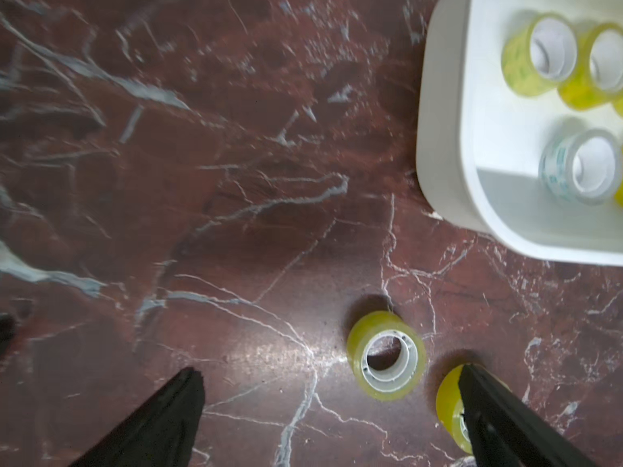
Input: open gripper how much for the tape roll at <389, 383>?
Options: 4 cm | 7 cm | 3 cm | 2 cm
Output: 4 cm
